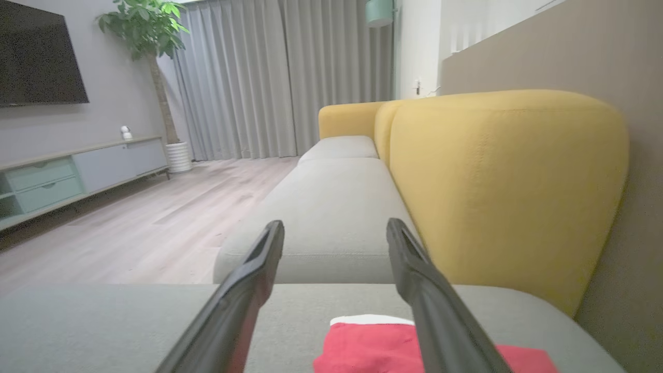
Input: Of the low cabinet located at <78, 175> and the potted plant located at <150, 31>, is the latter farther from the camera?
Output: Yes.
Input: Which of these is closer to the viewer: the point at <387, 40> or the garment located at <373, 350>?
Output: That would be the garment located at <373, 350>.
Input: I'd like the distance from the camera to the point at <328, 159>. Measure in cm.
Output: Maybe 154.7 cm.
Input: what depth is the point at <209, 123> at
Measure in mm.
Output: Depth: 3844 mm.
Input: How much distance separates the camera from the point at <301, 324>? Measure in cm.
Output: I'd estimate 36.8 cm.
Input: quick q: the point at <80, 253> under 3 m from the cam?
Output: Yes.
